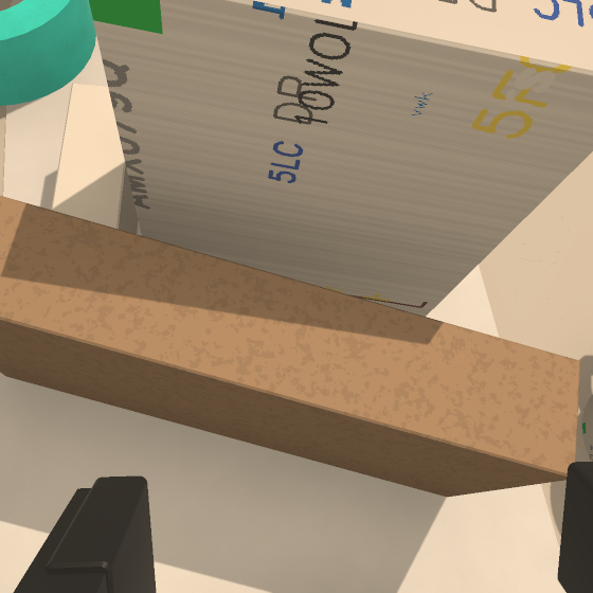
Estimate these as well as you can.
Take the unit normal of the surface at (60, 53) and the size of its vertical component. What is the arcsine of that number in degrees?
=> 0
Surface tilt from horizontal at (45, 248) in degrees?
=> 0
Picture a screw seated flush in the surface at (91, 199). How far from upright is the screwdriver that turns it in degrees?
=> 0
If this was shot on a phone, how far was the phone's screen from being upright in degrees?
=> 67
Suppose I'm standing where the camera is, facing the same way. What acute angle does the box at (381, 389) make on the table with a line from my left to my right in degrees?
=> 14
